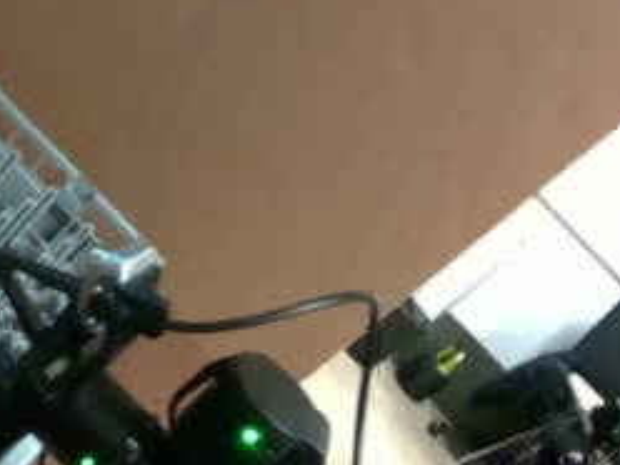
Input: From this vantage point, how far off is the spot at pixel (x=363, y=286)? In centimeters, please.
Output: 97.9 centimeters.
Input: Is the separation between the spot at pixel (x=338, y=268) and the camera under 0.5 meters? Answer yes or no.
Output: No.
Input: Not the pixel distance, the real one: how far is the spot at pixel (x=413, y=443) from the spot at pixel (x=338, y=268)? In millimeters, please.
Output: 2790 millimeters.
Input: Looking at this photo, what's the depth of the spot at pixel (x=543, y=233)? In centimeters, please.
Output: 402.0 centimeters.
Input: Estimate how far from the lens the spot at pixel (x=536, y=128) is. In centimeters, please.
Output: 91.8 centimeters.
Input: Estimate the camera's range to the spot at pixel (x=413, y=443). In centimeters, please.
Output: 360.1 centimeters.
